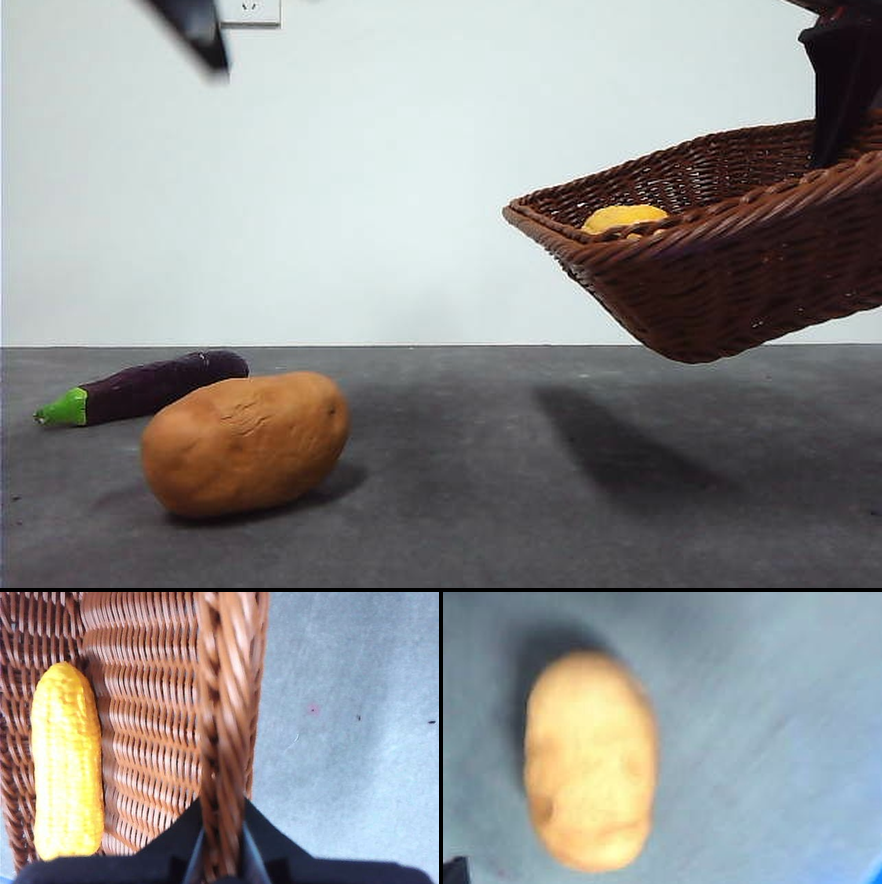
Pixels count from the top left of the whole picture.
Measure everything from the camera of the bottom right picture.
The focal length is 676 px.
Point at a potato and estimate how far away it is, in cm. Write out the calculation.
Location: (588, 760)
Edges: (524, 762), (657, 762)
Span in the image = 657 - 524 = 133 px
Physical span ≈ 5.9 cm
Depth = focal length * physical span / span in the image = 676 * 5.9 / 133 = 30.0 cm
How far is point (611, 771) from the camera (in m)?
0.293
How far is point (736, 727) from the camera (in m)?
0.351
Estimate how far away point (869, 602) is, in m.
0.358
